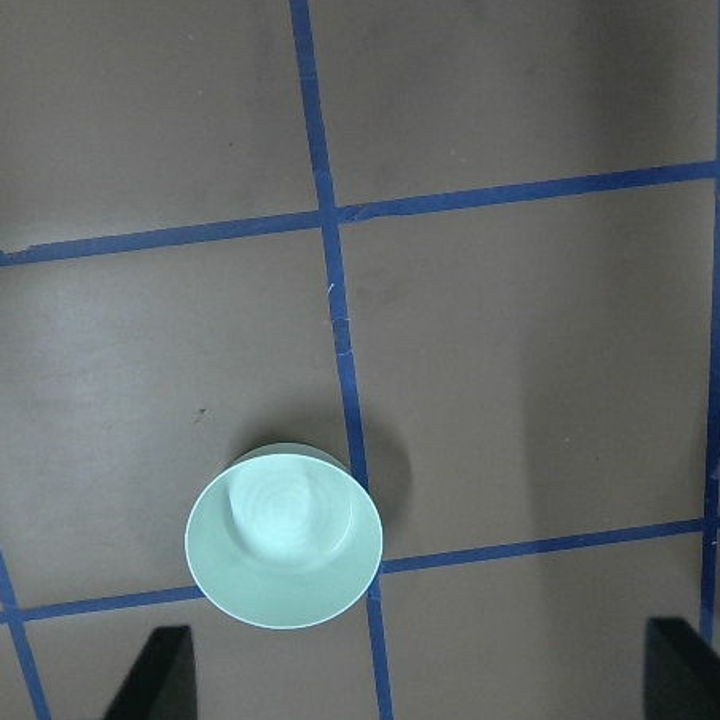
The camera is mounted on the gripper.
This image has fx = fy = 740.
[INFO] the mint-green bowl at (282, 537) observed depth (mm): 489
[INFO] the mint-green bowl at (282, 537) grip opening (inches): 4.7
